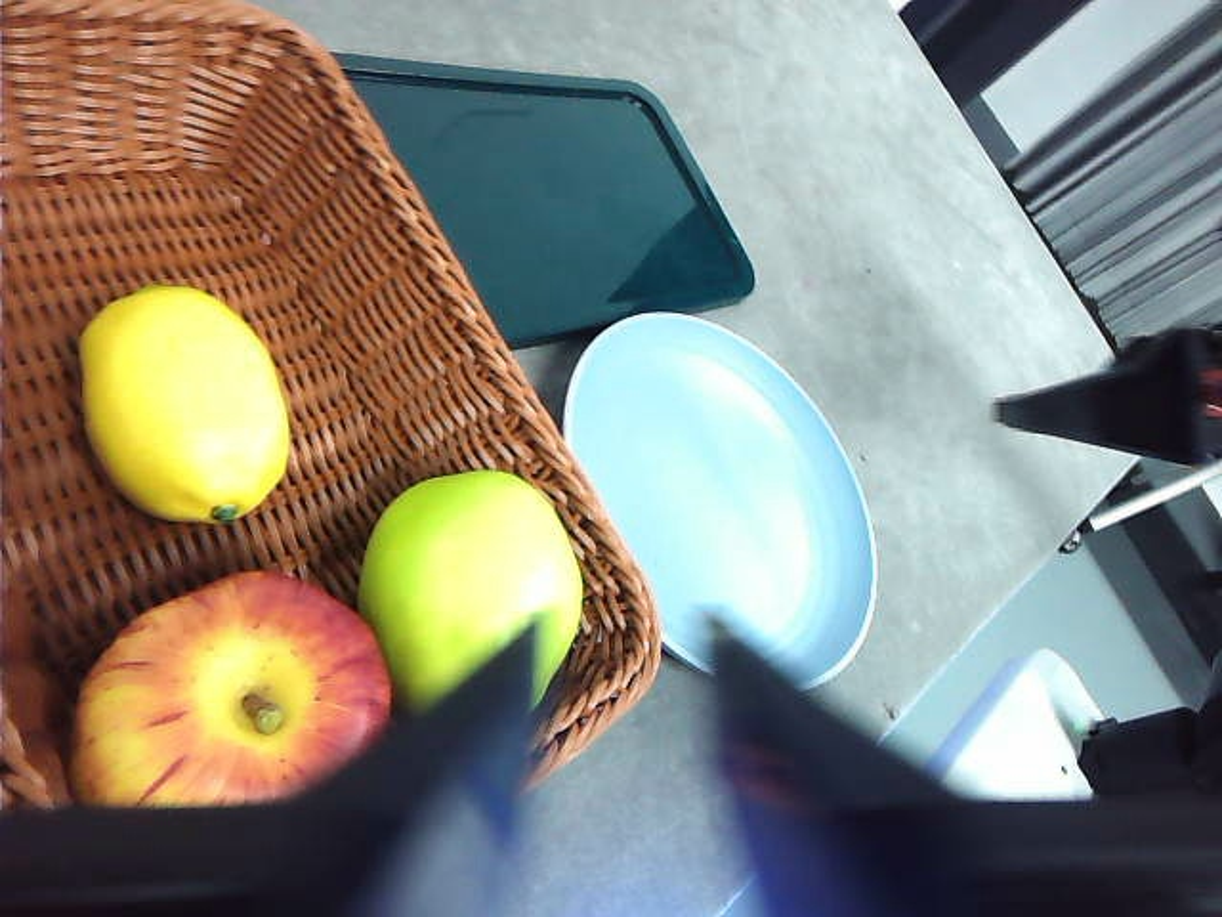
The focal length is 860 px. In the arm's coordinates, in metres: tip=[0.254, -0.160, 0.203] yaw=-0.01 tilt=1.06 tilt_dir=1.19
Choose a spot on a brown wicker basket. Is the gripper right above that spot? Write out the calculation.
Brown wicker basket: at (438, 363)
Where the gripper would land: (284, 845)
Gap right in the picture ≈ 0.009 m
Gap up in the picture ≈ 0.162 m
Picture right, in the arm's axes = (cos(yaw), sin(yaw)) = (cos(-0.01), sin(-0.01)) = (1.000, -0.010)
Picture up, in the arm's axes = (-sin(yaw), cos(yaw)) = (0.010, 1.000)
Move = gap right · picture right + gap up · picture up = 0.009 · (1.000, -0.010) + 0.162 · (0.010, 1.000) = (0.011, 0.162) m
Target = tip + move = (0.254, -0.160) + (0.011, 0.162) = (0.265, 0.002) m
Length of the move = √(0.011² + 0.162²) = 0.162 m
Lined up (within 0.02 m)? 0.162 ≥ 0.02, so no
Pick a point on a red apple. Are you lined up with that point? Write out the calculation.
Red apple: at (230, 690)
Where the gripper would land: (284, 845)
Gap right in the picture ≈ -0.036 m
Gap up in the picture ≈ 0.020 m
Picture right, in the arm's axes = (cos(yaw), sin(yaw)) = (cos(-0.01), sin(-0.01)) = (1.000, -0.010)
Picture up, in the arm's axes = (-sin(yaw), cos(yaw)) = (0.010, 1.000)
Move = gap right · picture right + gap up · picture up = -0.036 · (1.000, -0.010) + 0.020 · (0.010, 1.000) = (-0.036, 0.020) m
Target = tip + move = (0.254, -0.160) + (-0.036, 0.020) = (0.218, -0.140) m
Length of the move = √((-0.036)² + 0.020²) = 0.041 m
Lined up (within 0.02 m)? 0.041 ≥ 0.02, so no
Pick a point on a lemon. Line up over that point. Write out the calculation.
Lemon: at (180, 400)
Where the gripper would land: (284, 845)
Gap right in the picture ≈ -0.067 m
Gap up in the picture ≈ 0.100 m
Picture right, in the arm's axes = (cos(yaw), sin(yaw)) = (cos(-0.01), sin(-0.01)) = (1.000, -0.010)
Picture up, in the arm's axes = (-sin(yaw), cos(yaw)) = (0.010, 1.000)
Move = gap right · picture right + gap up · picture up = -0.067 · (1.000, -0.010) + 0.100 · (0.010, 1.000) = (-0.066, 0.101) m
Target = tip + move = (0.254, -0.160) + (-0.066, 0.101) = (0.188, -0.059) m
Length of the move = √((-0.066)² + 0.101²) = 0.121 m
Lined up already (within 0.02 m)? 0.121 ≥ 0.02, so no
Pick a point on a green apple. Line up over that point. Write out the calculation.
Green apple: at (470, 585)
Where the gripper would land: (284, 845)
Gap right in the picture ≈ 0.019 m
Gap up in the picture ≈ 0.059 m
Picture right, in the arm's axes = (cos(yaw), sin(yaw)) = (cos(-0.01), sin(-0.01)) = (1.000, -0.010)
Picture up, in the arm's axes = (-sin(yaw), cos(yaw)) = (0.010, 1.000)
Move = gap right · picture right + gap up · picture up = 0.019 · (1.000, -0.010) + 0.059 · (0.010, 1.000) = (0.020, 0.059) m
Target = tip + move = (0.254, -0.160) + (0.020, 0.059) = (0.274, -0.101) m
Length of the move = √(0.020² + 0.059²) = 0.062 m
Lined up already (within 0.02 m)? 0.062 ≥ 0.02, so no
